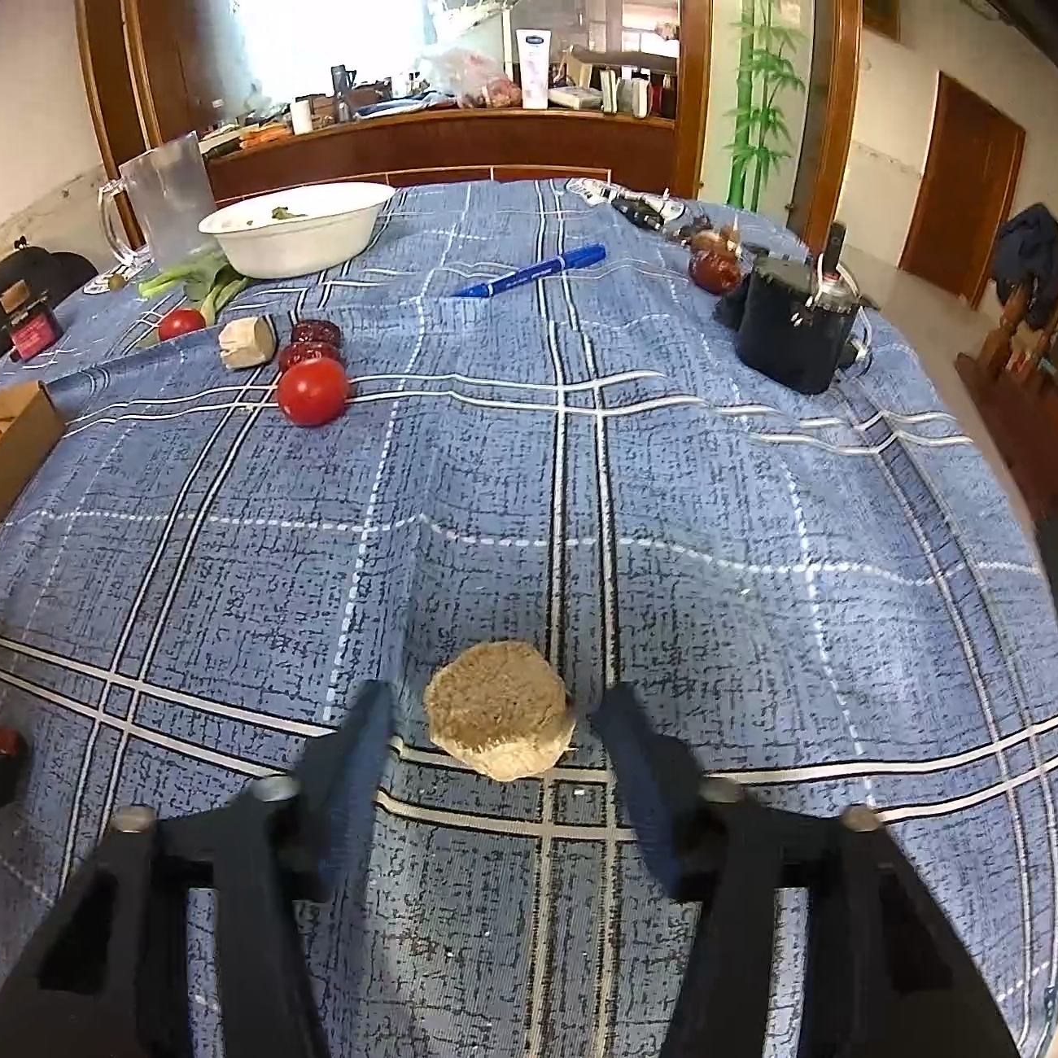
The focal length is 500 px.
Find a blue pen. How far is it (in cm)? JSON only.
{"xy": [534, 273], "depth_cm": 27.5}
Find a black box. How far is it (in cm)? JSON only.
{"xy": [794, 334], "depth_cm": 18.1}
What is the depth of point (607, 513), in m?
0.161
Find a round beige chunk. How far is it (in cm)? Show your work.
Position in the image: (497, 709)
Edge pixels: (442, 667), (564, 751)
Size in the image = √((564 − 442)² + (751 − 667)²) = 148 px
Actual size ≈ 3.3 cm
Distance = focal length × actual size ÷ size in the image = 500 × 3.3 ÷ 148 = 11.1 cm
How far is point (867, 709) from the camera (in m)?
0.114
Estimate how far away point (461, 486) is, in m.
0.173
